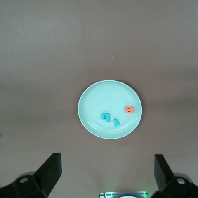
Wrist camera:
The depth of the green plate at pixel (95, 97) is 49.9 cm.
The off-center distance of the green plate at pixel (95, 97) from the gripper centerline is 6.2 cm to the left.
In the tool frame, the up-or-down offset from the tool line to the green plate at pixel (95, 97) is 2.7 cm up.
